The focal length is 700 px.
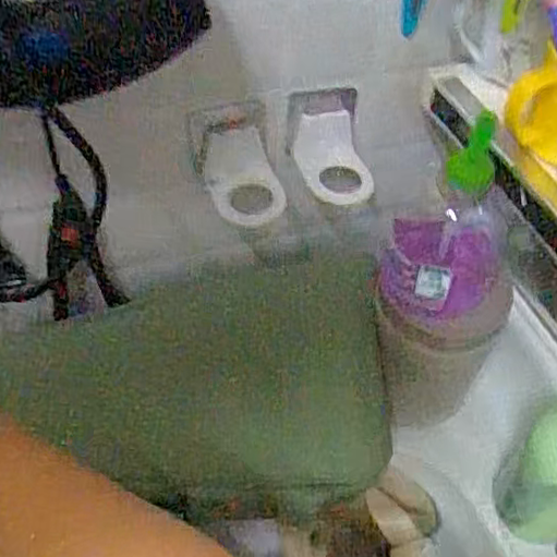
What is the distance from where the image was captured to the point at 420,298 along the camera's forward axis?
0.521 meters

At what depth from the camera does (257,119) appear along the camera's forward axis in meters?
0.526

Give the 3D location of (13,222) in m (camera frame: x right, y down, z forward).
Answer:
(-0.191, -0.041, 0.520)

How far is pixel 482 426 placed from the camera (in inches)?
24.45

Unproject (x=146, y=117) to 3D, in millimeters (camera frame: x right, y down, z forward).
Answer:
(-95, -117, 509)

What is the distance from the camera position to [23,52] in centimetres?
37.9

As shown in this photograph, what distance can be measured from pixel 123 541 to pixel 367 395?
0.306 metres

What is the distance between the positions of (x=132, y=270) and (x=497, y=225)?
0.950ft

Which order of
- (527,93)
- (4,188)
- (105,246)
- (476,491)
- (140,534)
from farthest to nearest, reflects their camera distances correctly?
(476,491), (105,246), (4,188), (527,93), (140,534)

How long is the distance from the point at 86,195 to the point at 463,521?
412mm

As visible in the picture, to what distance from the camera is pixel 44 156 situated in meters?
0.480

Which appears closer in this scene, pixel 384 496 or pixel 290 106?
pixel 290 106

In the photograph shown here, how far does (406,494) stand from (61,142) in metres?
0.407

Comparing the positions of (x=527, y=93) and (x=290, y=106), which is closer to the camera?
(x=527, y=93)

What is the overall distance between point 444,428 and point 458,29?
342 millimetres

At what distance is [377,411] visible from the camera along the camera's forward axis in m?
0.580

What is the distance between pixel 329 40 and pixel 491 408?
345 millimetres

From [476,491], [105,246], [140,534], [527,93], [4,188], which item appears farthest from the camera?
[476,491]

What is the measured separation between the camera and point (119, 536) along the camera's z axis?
309mm

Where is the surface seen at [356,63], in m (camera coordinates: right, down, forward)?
(0.064, -0.174, 0.560)

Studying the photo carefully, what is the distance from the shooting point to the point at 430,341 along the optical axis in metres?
0.541

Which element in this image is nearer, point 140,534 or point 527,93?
point 140,534

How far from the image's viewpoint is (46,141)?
469 millimetres
